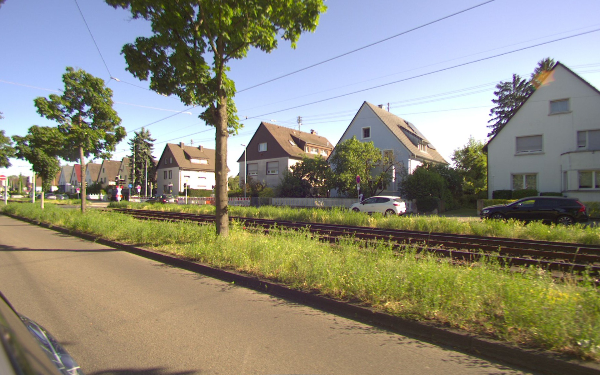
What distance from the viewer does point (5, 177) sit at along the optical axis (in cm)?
3548

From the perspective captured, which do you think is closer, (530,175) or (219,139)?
(219,139)

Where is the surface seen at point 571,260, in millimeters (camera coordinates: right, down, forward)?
(6485, 1693, 7321)

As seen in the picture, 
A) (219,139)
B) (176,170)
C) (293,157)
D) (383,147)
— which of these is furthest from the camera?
(176,170)

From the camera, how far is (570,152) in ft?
70.6

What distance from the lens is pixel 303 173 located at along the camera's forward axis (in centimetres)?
3528

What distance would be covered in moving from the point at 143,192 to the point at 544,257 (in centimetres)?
6261

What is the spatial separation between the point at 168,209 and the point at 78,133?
12080mm

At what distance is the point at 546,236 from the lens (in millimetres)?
9948

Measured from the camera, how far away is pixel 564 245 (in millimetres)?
9264

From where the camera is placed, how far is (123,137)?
15.3m

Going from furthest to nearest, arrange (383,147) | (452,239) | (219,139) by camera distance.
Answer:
(383,147) > (452,239) > (219,139)

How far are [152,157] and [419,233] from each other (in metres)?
59.8

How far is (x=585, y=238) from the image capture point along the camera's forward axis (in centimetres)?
940

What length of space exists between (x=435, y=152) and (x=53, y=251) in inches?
1544

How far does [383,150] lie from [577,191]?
15.3 m

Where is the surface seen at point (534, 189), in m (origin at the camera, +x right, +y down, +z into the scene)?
(17.02, 0.24, 22.21)

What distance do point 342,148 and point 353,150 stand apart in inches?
50.9

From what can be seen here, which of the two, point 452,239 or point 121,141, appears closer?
point 452,239

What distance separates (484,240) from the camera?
9.92 m

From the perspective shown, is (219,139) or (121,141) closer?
(219,139)

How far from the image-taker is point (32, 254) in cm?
778

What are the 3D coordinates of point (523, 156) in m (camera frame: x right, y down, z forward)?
(17.78, -2.30, 24.26)
